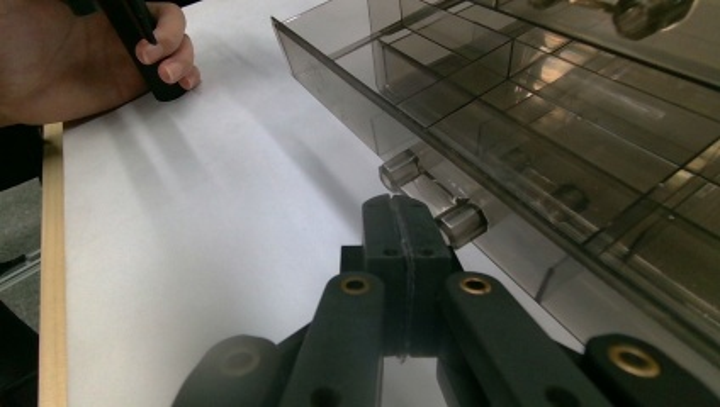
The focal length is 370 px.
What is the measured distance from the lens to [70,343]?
5.88 inches

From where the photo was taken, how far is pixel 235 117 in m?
0.234

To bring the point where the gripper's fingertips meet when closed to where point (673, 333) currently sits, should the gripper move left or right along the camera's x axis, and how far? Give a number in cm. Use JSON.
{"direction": "right", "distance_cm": 4.1}

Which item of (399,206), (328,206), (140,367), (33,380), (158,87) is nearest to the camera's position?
(399,206)

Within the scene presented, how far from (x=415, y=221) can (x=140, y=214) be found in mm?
163

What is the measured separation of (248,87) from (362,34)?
100 mm

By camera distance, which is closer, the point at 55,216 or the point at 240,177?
the point at 240,177

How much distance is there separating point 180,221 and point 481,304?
162 millimetres

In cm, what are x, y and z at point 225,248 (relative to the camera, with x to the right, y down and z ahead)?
(-6.1, 2.1, 16.7)

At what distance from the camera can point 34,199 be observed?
1350 mm

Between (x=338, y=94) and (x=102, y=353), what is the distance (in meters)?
0.139

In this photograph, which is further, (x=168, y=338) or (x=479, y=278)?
(x=168, y=338)

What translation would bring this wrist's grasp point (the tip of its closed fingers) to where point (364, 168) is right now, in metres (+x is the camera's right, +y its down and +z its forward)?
(-0.006, -0.024, 0.073)

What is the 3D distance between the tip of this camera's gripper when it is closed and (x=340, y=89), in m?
0.062

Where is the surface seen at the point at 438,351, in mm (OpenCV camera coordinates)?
(16, 31, 75)

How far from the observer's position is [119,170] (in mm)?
218

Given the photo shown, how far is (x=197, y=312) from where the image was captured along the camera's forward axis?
14.9 cm

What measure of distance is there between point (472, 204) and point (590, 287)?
0.099 feet

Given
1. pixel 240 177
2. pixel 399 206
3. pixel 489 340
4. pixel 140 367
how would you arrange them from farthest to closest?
pixel 240 177
pixel 140 367
pixel 399 206
pixel 489 340

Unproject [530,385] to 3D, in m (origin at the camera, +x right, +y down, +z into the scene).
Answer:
(0.022, 0.024, 0.047)

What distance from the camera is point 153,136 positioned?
23.5 cm

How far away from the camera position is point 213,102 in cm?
25.0

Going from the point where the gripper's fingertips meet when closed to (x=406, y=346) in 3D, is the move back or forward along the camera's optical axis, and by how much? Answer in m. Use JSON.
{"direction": "back", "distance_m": 0.036}

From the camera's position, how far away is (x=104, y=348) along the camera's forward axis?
0.477 feet

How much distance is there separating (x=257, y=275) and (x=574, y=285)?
0.120m

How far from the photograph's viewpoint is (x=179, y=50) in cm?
23.8

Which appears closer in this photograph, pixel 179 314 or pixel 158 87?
pixel 179 314
